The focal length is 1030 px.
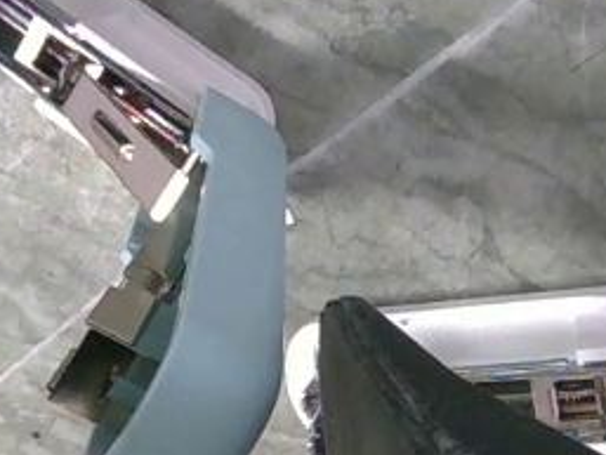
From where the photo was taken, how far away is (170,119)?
0.197 m

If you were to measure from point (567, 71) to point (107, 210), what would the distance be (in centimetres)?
10.9

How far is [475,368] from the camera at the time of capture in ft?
0.682

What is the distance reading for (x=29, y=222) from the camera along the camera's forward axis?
251 mm

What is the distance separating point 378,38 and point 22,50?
75 millimetres

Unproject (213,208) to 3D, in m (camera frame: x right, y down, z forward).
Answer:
(-0.014, -0.003, 0.161)

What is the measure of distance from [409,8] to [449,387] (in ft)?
0.413

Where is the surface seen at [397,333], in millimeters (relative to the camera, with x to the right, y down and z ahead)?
(11, 13, 125)

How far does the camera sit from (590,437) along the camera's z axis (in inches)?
7.72

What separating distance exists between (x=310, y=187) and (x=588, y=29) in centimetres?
6.6

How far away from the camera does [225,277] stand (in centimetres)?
14.6

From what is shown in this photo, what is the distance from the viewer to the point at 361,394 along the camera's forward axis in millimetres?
113

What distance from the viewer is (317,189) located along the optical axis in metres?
0.229

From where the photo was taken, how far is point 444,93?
8.56 inches

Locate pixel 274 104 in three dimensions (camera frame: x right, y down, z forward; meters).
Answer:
(-0.007, -0.027, 0.227)

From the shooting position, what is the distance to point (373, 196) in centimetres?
22.7

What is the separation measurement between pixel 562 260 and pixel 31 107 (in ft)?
0.414
